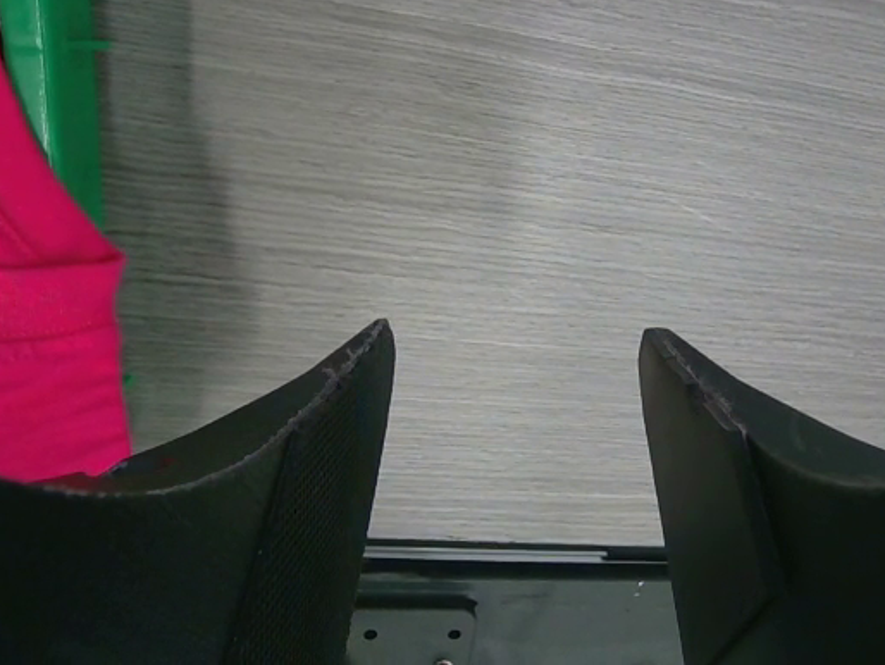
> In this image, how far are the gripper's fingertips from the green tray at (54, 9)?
The fingertips are 15.5 cm from the green tray at (54, 9).
